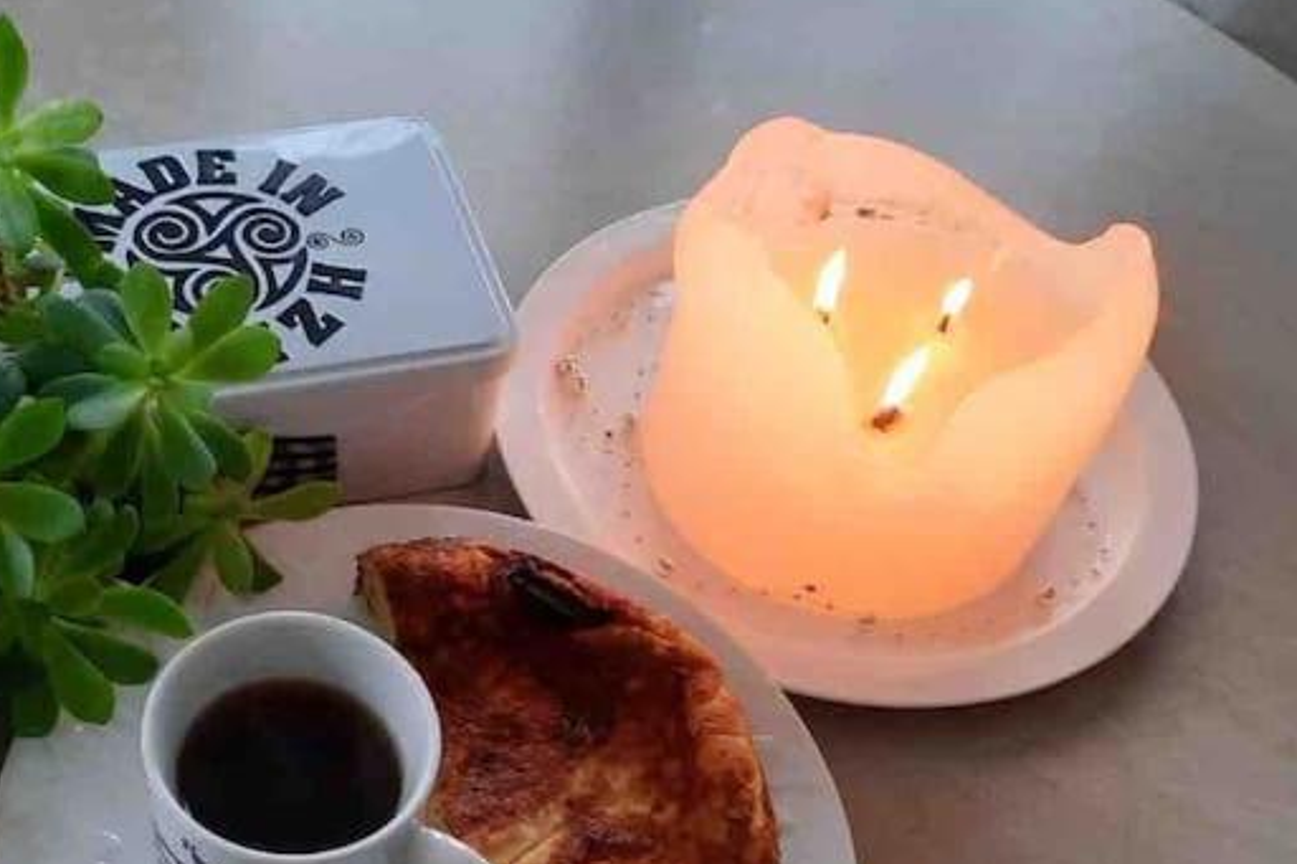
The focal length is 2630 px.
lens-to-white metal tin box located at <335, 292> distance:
782 millimetres
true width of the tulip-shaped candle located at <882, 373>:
153 millimetres
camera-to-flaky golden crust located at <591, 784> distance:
753 millimetres
